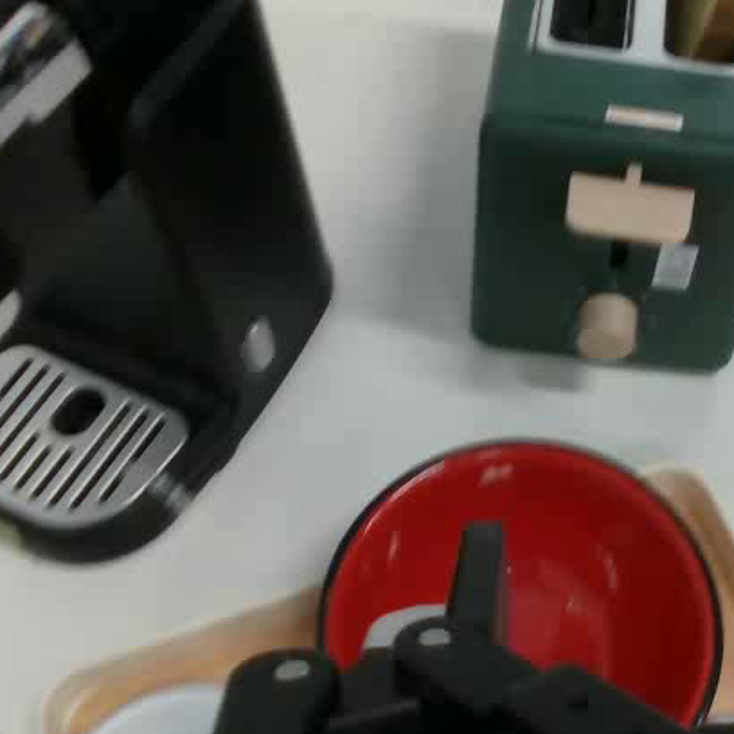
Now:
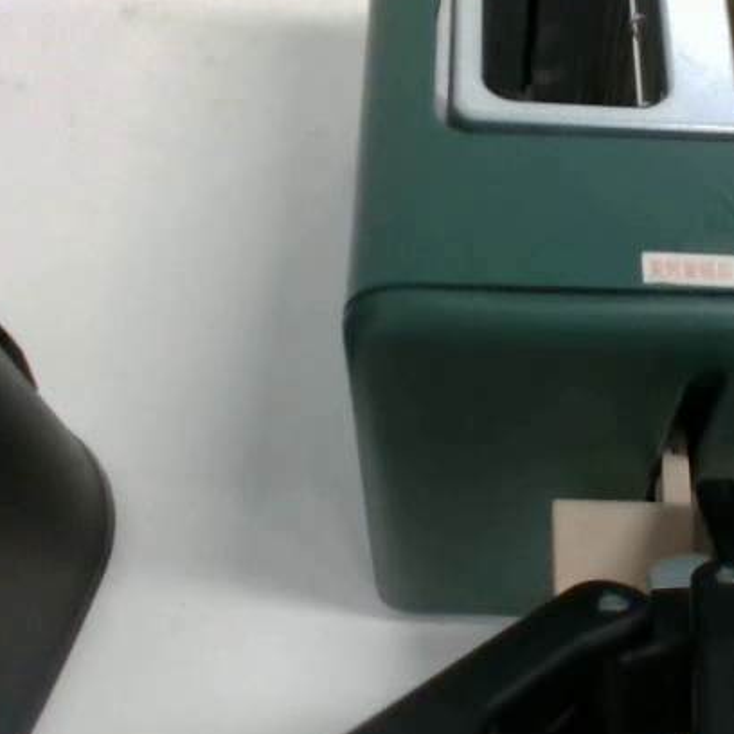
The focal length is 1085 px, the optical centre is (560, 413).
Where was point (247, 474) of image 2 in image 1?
[403, 270]
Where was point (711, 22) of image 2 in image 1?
[656, 19]
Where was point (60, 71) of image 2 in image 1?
[306, 47]
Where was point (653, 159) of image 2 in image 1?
[619, 72]
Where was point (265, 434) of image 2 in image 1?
[414, 251]
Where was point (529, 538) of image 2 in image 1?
[554, 278]
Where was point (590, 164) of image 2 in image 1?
[591, 72]
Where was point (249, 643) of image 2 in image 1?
[400, 350]
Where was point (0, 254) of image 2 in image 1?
hidden
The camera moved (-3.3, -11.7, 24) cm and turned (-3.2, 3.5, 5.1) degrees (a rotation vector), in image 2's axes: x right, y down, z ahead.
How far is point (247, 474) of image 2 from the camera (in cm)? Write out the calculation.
Match in image 1: (403, 270)
Lens distortion: small
Without the rotation = (403, 270) rotated by (3.2, -3.5, -5.1) degrees = (318, 224)
Shift in y = 224 - 474 = -250 px
Pixels from centre = 224 - 413 = -189 px
Depth = (focal length * move down - pixels from centre * move ahead) / shift = (1085 * (-11.7) - (-189) * 24) / (-250) = (-12694.5 - (-4536)) / (-250) = -8158.5 / (-250) = 32.6 cm
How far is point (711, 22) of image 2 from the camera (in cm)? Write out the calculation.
Match in image 1: (656, 19)
Lens distortion: small
Without the rotation = (656, 19) rotated by (3.2, -3.5, -5.1) degrees = (552, -54)
Shift in x = 552 - 711 = -159 px
Pixels from centre = 552 - 560 = -8 px
Depth = (focal length * move right - pixels from centre * move ahead) / shift = (1085 * (-3.3) - (-8) * 24) / (-159) = (-3580.5 - (-192)) / (-159) = -3388.5 / (-159) = 21.3 cm
